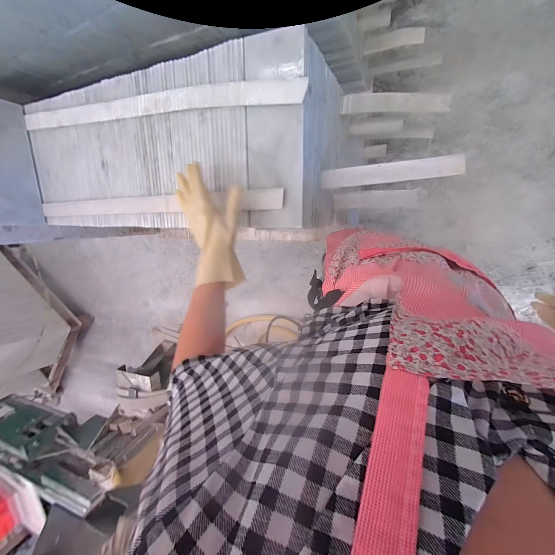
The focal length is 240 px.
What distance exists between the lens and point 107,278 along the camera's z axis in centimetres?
196.1

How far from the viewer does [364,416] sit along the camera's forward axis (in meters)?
0.137

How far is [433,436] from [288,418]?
83 millimetres

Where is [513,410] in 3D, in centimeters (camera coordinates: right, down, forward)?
(14.7, 8.3, 15.1)

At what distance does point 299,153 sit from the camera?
1.356 ft

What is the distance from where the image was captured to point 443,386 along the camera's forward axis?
0.142 meters

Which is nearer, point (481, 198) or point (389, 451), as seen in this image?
point (389, 451)

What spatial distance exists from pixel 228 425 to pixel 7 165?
941mm

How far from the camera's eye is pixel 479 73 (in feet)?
2.798

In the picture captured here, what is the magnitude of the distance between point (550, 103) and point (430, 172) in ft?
2.557

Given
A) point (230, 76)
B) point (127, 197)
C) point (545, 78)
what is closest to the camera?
point (230, 76)

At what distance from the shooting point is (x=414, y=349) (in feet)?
0.519

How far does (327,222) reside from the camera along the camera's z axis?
1.922ft

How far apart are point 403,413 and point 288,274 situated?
1225mm

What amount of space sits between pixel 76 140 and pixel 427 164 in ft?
2.630

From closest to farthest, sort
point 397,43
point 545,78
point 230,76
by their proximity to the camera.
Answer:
point 230,76
point 397,43
point 545,78

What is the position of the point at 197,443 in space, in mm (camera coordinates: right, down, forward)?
(-59, 124, 180)

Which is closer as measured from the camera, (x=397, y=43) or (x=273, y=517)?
(x=273, y=517)

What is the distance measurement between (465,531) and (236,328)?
1.460 metres

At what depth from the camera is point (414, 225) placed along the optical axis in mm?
1041

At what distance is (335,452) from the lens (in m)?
0.130

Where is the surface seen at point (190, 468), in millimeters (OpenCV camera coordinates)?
(-57, 125, 158)

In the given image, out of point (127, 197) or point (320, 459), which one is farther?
point (127, 197)
